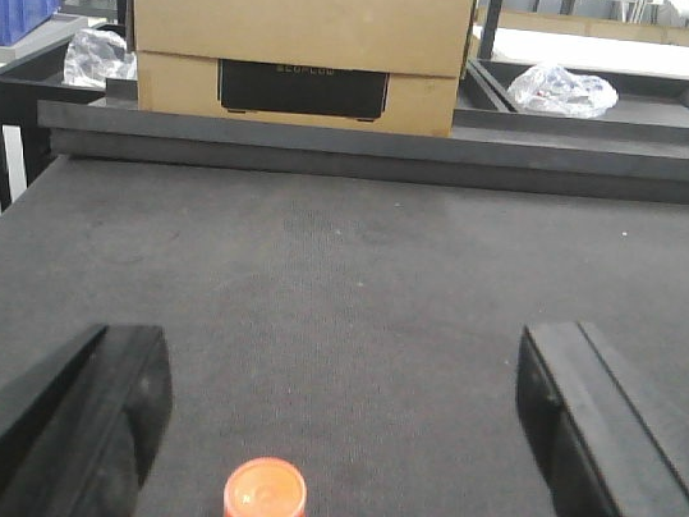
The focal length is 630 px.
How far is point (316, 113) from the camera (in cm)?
92.6
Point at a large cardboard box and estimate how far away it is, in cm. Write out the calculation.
Position in the image: (252, 33)
Edge pixels: (136, 22), (464, 54)
Size in pixels = √((464 − 136)² + (54 − 22)²) = 330 px
Real size ≈ 45.1 cm
Depth = focal length × real size / size in pixels = 630 × 45.1 / 330 = 86.1 cm
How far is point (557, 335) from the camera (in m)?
0.11
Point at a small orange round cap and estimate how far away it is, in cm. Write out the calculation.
Position in the image: (266, 488)
Edge pixels: (225, 486), (306, 486)
Size in pixels = 306 − 225 = 81 px
Real size ≈ 4.5 cm
Depth = focal length × real size / size in pixels = 630 × 4.5 / 81 = 35.0 cm
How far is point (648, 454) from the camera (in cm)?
7.9
